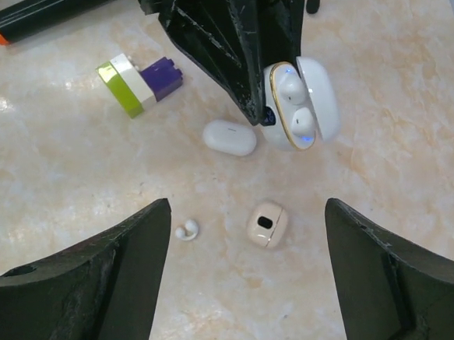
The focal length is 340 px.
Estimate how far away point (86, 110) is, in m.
0.413
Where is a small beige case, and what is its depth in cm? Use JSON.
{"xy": [267, 223], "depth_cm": 40.7}
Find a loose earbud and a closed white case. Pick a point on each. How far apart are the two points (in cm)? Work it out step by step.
Loose earbud: at (187, 229), depth ≈ 40.2 cm
Closed white case: at (229, 136), depth ≈ 41.5 cm
Difference in the image plane ≈ 12.2 cm
Depth difference = 41.5 - 40.2 = 1.3 cm
Straight-line distance = sqrt(difference in the image plane^2 + depth difference^2) = sqrt(12.2^2 + 1.3^2) = 12.3 cm
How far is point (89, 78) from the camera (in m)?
0.420
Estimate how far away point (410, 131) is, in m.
0.489
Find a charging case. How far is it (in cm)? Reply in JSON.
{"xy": [300, 107], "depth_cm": 19.0}
